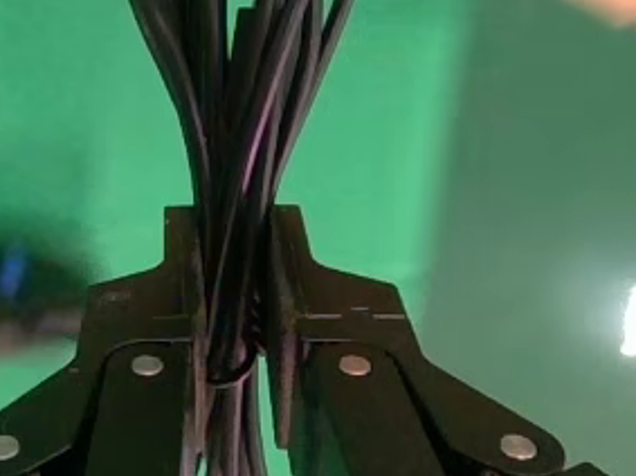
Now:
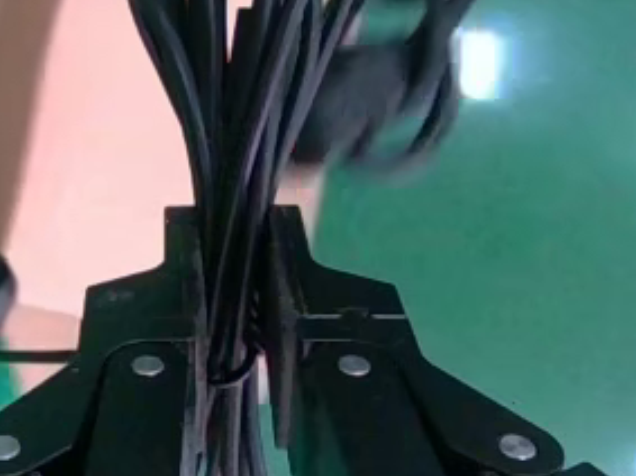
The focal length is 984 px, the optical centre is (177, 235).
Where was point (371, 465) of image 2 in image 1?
on the gripper
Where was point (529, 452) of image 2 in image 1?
on the gripper
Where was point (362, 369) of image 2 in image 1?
on the gripper
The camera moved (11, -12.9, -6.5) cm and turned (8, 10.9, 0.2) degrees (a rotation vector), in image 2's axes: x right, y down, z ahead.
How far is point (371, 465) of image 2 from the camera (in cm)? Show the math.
In image 1: it moves with the camera, so can't triangulate
Depth by eye ~ 9.8 cm
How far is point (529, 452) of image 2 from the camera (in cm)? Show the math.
In image 1: it moves with the camera, so can't triangulate
Depth by eye ~ 10.1 cm
